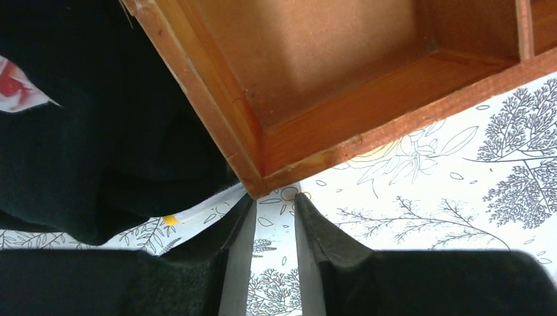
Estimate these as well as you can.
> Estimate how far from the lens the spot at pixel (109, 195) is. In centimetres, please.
About 10.2 centimetres.
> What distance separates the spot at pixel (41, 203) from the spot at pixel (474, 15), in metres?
Just about 0.147 metres.
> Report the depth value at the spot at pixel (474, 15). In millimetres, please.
86 millimetres or so.
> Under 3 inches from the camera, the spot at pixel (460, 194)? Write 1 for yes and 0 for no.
0
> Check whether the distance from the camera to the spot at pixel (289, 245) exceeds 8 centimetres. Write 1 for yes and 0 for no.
1
